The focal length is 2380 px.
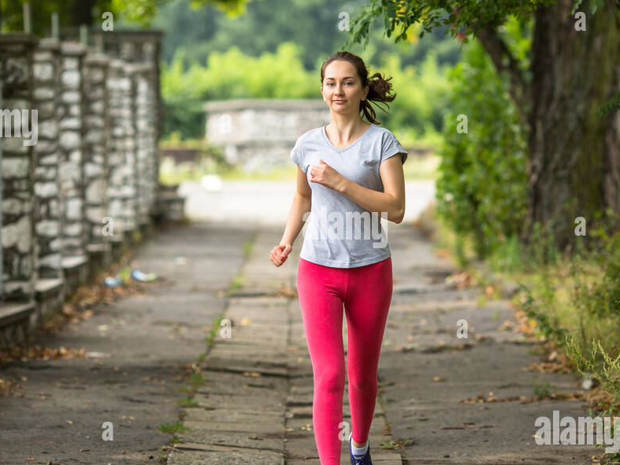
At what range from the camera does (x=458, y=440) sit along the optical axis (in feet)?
42.6

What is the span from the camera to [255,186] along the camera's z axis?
63.5 m

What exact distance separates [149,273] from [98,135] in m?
1.76

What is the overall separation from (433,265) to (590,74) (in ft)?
23.8

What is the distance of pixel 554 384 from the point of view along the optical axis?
1553 centimetres

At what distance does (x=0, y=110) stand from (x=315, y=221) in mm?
9743

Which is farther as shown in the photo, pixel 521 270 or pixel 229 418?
pixel 521 270

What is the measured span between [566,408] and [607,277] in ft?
7.74

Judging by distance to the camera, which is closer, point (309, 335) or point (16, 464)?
point (309, 335)

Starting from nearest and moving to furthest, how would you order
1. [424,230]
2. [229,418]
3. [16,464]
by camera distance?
[16,464]
[229,418]
[424,230]

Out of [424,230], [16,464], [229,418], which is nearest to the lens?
[16,464]

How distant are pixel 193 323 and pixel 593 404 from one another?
26.0 feet

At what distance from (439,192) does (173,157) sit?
4238 centimetres

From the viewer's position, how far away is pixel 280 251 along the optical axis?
9.94m

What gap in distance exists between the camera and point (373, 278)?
9.71 metres

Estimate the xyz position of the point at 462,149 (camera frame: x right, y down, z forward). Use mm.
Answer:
(1905, -1036, 29710)

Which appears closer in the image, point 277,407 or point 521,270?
point 277,407

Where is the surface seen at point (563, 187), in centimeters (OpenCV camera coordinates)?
(260, -46, 2443)

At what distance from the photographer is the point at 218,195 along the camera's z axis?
187 ft

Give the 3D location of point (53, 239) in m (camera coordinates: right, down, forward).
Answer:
(-2.42, 0.06, 22.46)

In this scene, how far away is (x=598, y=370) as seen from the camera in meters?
14.3

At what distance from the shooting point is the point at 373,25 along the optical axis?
13.9 metres

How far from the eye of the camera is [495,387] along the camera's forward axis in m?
15.7
